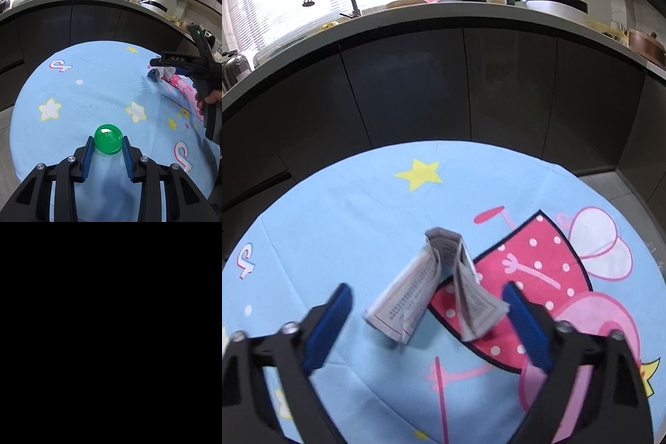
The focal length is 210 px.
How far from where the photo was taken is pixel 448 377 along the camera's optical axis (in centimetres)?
10.8

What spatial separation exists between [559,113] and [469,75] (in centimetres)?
40.8

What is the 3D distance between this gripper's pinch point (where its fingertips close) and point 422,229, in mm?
62

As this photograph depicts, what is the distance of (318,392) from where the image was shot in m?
0.097

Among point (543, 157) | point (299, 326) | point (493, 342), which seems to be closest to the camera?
point (299, 326)

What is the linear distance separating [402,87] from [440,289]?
58.5 cm

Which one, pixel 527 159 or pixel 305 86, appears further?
pixel 305 86

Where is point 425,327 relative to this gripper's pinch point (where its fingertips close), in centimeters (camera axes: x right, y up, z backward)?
(-0.3, -3.2, -0.2)

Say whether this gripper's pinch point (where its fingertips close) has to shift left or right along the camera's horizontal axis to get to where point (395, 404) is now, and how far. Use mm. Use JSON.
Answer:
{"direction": "left", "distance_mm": 21}

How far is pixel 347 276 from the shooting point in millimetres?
159

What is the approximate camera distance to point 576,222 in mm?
167

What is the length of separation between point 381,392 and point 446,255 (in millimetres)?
106

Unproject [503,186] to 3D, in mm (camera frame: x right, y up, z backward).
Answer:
(59, 35, -201)

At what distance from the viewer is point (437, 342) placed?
123 mm

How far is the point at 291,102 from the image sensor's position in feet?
1.414

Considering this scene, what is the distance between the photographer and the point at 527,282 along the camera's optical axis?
0.142 m

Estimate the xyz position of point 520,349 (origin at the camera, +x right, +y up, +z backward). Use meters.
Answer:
(0.052, -0.083, -0.114)

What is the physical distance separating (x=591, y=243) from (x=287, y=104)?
0.760 m

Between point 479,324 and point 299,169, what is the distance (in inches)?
31.11

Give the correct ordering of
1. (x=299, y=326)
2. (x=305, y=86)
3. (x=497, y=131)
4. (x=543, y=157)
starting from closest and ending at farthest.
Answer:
1. (x=299, y=326)
2. (x=305, y=86)
3. (x=497, y=131)
4. (x=543, y=157)

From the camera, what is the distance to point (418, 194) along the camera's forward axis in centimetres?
20.6

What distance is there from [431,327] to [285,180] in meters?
0.818

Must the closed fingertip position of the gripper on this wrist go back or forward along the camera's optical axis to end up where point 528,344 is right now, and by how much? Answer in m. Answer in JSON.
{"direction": "back", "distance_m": 0.054}

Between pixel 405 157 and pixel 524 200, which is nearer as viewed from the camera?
pixel 524 200

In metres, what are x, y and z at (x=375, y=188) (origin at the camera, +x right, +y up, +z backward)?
(-0.075, 0.037, -0.219)

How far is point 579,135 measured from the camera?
0.765 metres

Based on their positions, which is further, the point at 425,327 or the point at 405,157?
the point at 405,157
